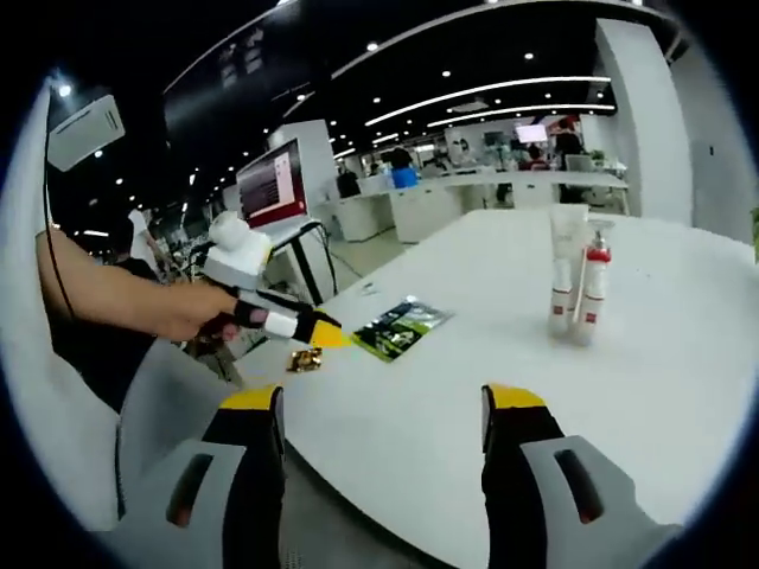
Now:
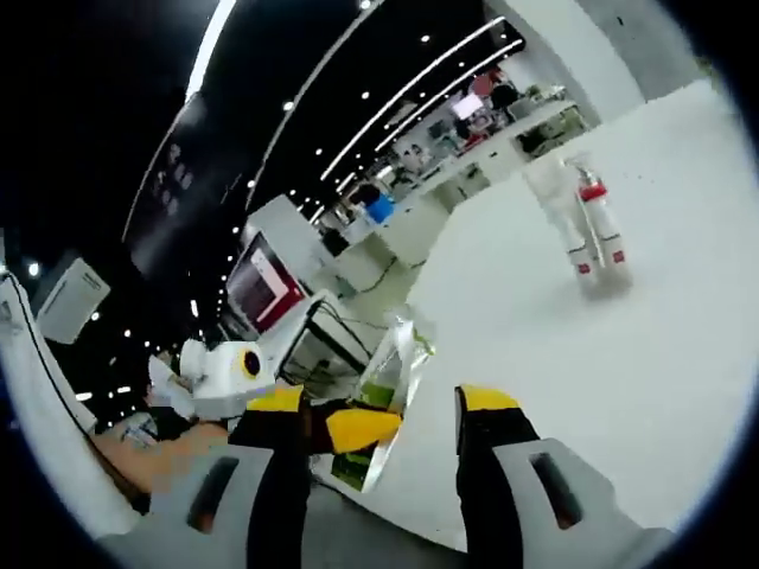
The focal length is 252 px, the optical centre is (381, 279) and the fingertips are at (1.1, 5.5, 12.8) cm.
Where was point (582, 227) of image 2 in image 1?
[575, 277]
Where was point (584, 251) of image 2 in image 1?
[566, 296]
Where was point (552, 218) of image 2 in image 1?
[555, 256]
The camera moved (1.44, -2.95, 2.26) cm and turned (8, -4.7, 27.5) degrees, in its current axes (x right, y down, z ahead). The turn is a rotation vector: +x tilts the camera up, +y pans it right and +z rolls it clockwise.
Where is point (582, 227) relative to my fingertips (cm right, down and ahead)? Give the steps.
Match in image 1: (575, 277)
Lens distortion: too large to triangulate
Depth ≈ 21.7 cm
Right of the camera ≈ 23.3 cm
Down from the camera ≈ -6.1 cm
From the fingertips = (right, down, depth) - fingertips = (23.3, -6.1, 21.7) - (1.1, 5.5, 12.8) = (22.2, -11.6, 8.9) cm
Between the fingers? no
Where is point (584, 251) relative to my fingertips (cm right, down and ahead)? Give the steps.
Match in image 1: (566, 296)
Lens distortion: too large to triangulate
Depth ≈ 21.6 cm
Right of the camera ≈ 23.0 cm
Down from the camera ≈ -3.2 cm
From the fingertips = (right, down, depth) - fingertips = (23.0, -3.2, 21.6) - (1.1, 5.5, 12.8) = (21.9, -8.7, 8.8) cm
Between the fingers? no
